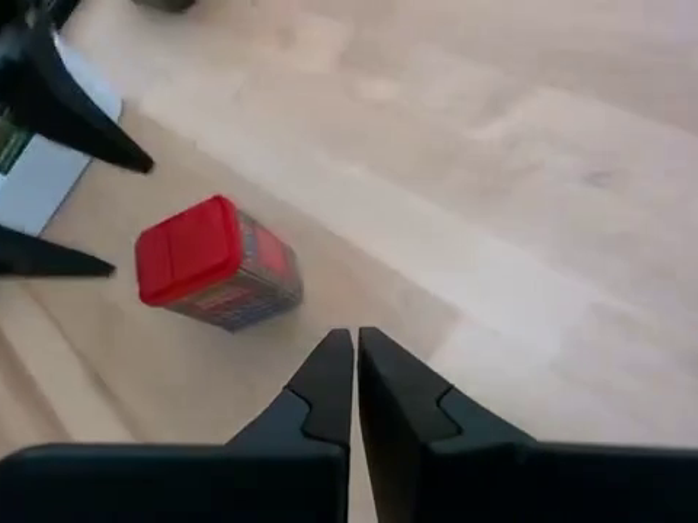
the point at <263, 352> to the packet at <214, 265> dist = 87 millimetres
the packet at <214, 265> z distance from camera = 234 millimetres
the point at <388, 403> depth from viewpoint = 74 millimetres
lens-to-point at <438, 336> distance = 265 millimetres
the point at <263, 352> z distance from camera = 299 millimetres
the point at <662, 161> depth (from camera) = 255 millimetres
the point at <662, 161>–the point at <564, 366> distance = 117 millimetres
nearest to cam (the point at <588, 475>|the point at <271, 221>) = the point at <588, 475>
